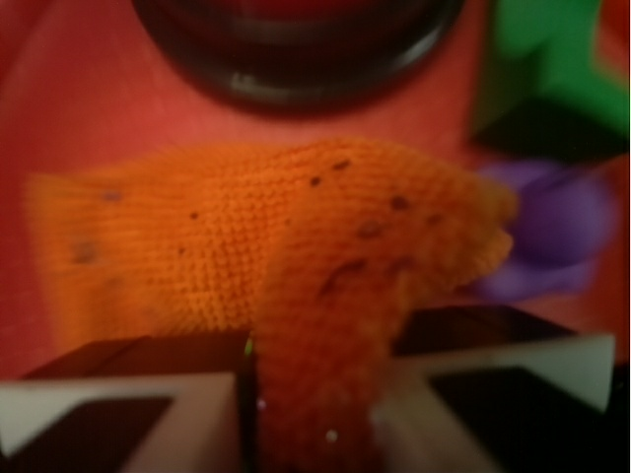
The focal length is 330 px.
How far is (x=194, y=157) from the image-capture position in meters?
0.083

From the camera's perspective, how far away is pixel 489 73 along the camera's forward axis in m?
0.083

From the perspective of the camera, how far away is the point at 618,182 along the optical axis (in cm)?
8.9

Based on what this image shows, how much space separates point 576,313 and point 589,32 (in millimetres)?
75

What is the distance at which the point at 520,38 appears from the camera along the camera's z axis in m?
0.073

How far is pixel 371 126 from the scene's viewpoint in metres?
0.091

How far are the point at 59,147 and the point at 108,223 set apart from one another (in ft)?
0.115

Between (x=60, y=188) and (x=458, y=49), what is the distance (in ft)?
0.403

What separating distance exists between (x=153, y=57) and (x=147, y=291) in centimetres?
6.9

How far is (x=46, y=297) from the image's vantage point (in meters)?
0.090

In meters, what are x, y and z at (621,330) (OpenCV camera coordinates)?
(0.097, 0.027, 0.086)

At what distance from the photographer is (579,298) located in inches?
3.44

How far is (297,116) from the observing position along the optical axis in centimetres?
9.2

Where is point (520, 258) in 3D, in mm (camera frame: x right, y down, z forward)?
(51, 4, 73)
